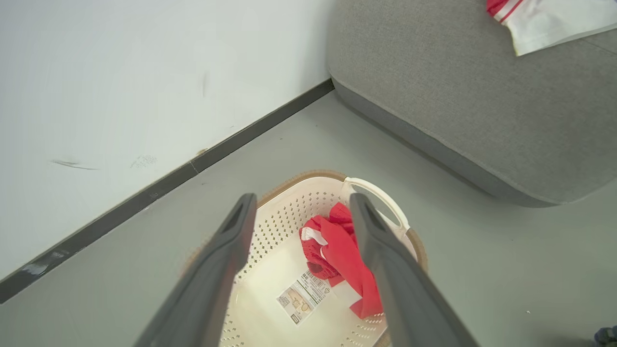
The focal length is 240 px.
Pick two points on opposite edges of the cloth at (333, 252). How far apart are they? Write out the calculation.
Actual size ≈ 16.4 cm
Endpoints: (320, 215), (356, 315)
Size in the image = √((356 − 320)² + (315 − 215)²) = 106 px
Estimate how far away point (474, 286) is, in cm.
41.4
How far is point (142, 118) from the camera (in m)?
0.405
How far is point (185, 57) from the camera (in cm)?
39.0
